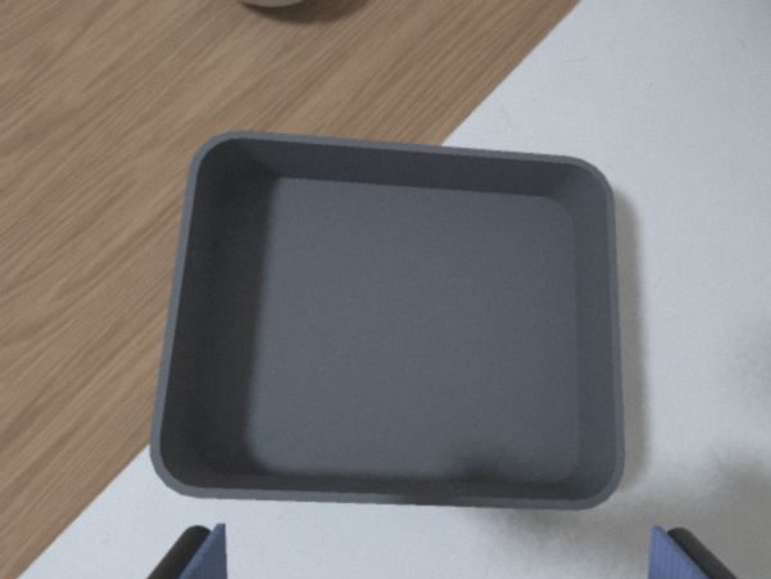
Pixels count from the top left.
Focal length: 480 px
To center the tray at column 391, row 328 on the tool axis, the gripper moves 0.02 m to the left and 0.04 m up.
To center pixel column 368, row 213 on the tool axis, the gripper moves 0.03 m to the left and 0.10 m up.
To be level with the tray, the gripper must still advance 0.13 m.
For the fingertips to be even with pixel column 368, row 213, the arm must advance 0.15 m.
